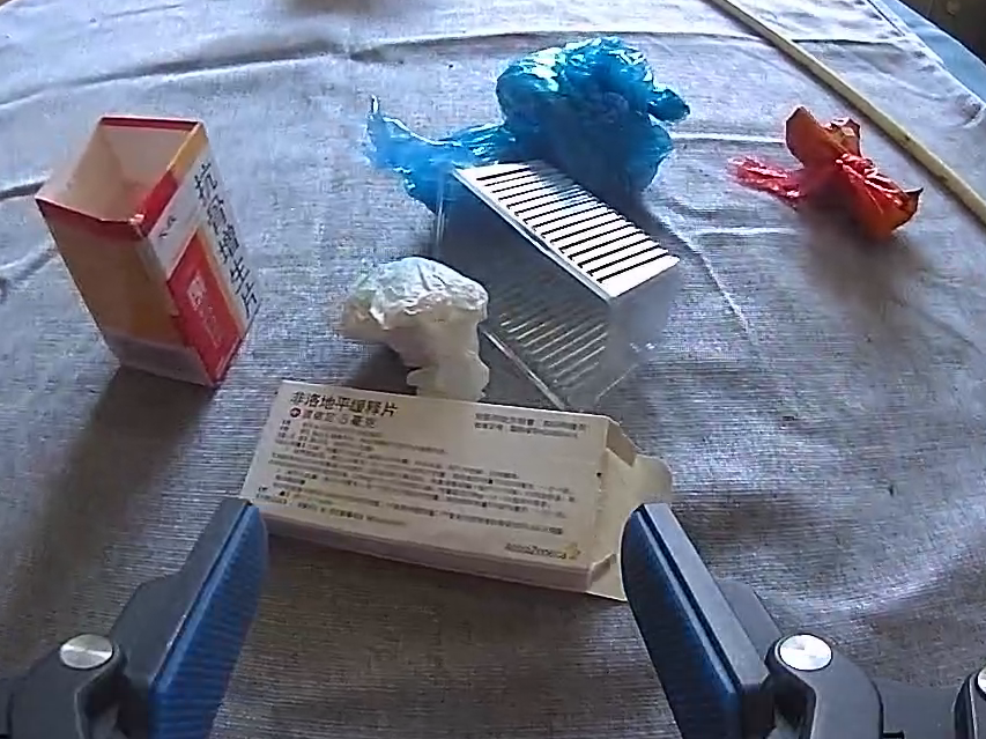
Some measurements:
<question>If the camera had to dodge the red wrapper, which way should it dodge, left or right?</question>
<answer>left</answer>
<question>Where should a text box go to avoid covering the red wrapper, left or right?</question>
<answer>left</answer>
